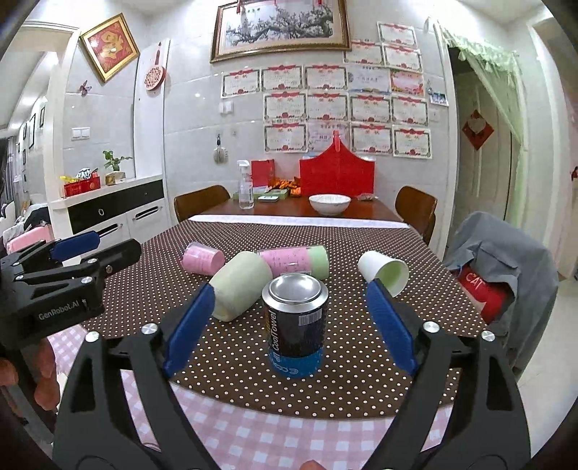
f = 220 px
* **pixel (178, 212) camera range:** 35.4 inches.
* **distance from camera to pixel (438, 238):** 53.1 inches.
* **pixel (389, 202) camera depth:** 52.8 inches.
* **estimated depth of pixel (270, 271):** 14.0 inches.
* **camera range to pixel (453, 167):** 46.7 inches.
* **pixel (211, 237) or pixel (214, 216) nearer camera:** Pixel (211, 237).
